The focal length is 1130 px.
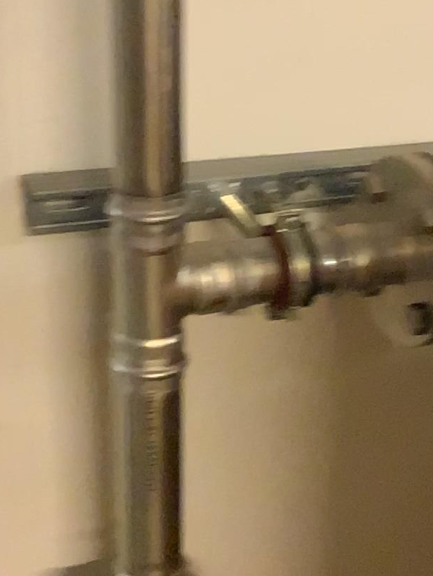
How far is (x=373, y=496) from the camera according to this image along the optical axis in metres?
1.29

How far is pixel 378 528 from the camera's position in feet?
4.30

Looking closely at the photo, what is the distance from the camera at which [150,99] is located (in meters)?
0.80

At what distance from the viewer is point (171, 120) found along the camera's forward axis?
799 millimetres

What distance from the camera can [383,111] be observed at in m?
1.11

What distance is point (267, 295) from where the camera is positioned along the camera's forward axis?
0.88m

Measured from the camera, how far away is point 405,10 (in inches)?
42.6

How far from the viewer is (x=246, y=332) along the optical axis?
1.14m
